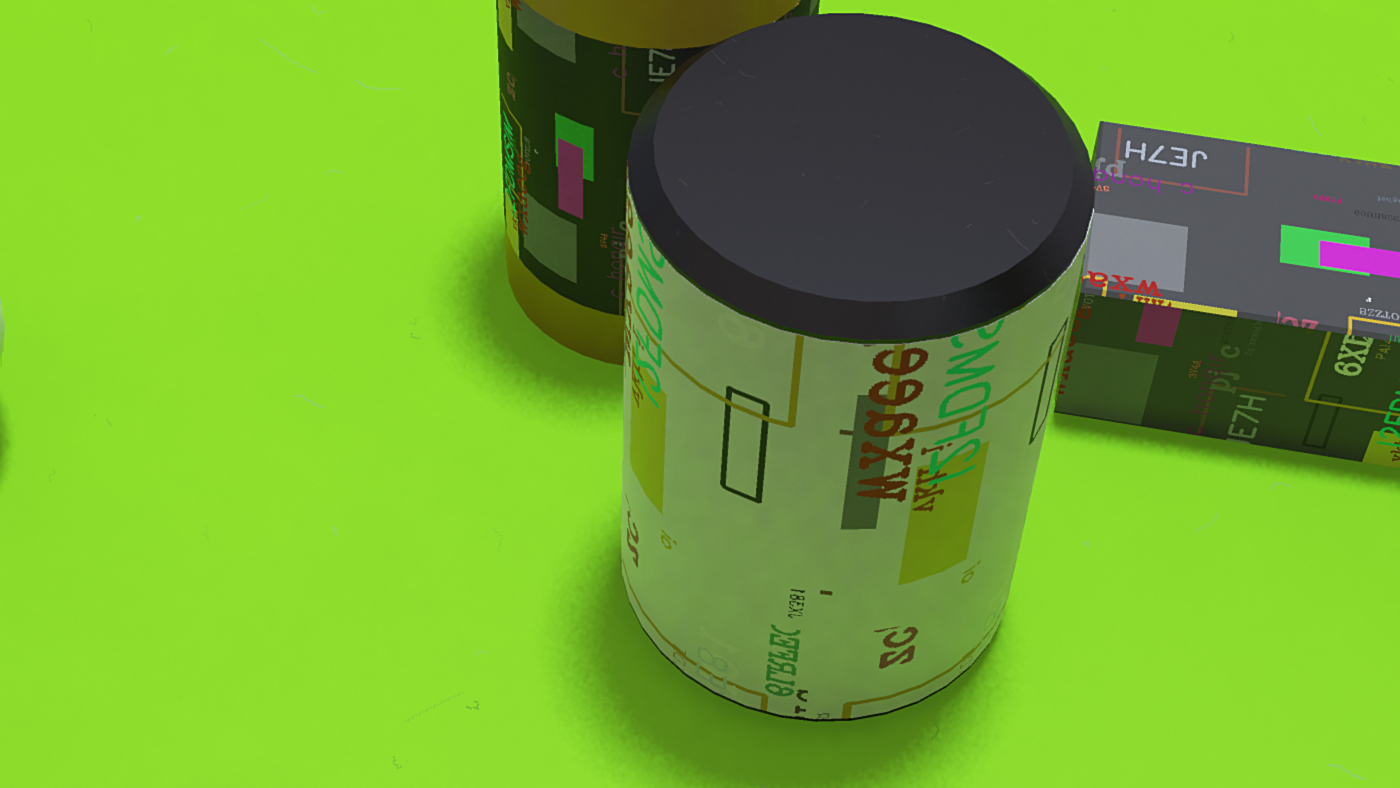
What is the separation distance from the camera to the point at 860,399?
14.36 inches

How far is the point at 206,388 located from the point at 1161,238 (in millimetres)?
193

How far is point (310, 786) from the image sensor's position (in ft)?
1.390

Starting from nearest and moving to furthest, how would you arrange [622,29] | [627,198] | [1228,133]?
[627,198]
[622,29]
[1228,133]

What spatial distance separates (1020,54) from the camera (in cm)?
56.0

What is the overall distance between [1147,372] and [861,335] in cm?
13.5

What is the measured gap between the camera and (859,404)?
366mm

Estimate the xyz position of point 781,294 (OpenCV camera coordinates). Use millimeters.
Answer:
(12, -15, 356)

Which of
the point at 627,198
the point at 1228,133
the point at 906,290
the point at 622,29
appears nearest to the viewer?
the point at 906,290

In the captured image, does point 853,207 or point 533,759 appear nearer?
point 853,207

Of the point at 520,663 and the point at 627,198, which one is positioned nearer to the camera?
the point at 627,198

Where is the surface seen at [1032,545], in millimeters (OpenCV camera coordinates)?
(65, 29, 465)

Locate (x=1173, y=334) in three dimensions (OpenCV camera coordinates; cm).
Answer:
(9.2, -1.2, 46.4)

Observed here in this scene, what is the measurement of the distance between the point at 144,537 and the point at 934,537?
158 millimetres

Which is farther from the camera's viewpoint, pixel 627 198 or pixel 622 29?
pixel 622 29

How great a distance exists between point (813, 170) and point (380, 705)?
0.134 meters

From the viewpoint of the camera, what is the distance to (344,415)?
480 mm

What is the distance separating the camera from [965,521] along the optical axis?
39.7 cm

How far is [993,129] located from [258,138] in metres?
0.211

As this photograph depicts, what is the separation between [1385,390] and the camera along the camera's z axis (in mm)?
464

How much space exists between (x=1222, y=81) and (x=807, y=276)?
9.13 inches

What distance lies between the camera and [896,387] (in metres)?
0.363

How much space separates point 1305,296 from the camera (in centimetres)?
46.0
